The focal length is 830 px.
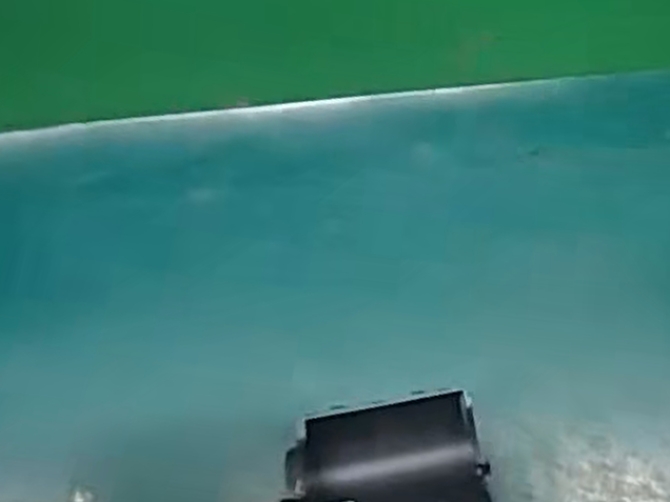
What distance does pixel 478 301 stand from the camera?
35.9cm

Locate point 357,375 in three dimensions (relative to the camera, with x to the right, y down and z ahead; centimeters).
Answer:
(1.1, 4.9, 35.1)

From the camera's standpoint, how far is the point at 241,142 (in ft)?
1.273

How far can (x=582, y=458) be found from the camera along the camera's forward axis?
0.329 m

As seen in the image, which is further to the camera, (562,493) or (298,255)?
(298,255)

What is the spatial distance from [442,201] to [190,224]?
0.113 metres

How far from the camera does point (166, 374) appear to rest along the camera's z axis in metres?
0.369

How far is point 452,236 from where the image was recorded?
1.206ft

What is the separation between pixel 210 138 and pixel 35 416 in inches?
5.33

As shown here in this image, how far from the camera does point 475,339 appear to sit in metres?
0.355

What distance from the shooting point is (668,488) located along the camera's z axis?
1.055ft

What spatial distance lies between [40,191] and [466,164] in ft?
0.616

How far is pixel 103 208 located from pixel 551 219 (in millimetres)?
198

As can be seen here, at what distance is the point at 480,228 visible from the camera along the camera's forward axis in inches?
14.45

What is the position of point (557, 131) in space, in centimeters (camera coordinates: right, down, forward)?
(10.2, -5.5, 36.8)

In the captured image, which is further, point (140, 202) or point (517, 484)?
point (140, 202)

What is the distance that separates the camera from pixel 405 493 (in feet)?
1.085

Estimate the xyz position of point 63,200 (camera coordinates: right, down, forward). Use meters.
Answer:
(-0.117, -0.024, 0.387)

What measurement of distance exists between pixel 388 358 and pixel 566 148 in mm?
122

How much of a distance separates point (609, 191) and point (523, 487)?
131 millimetres
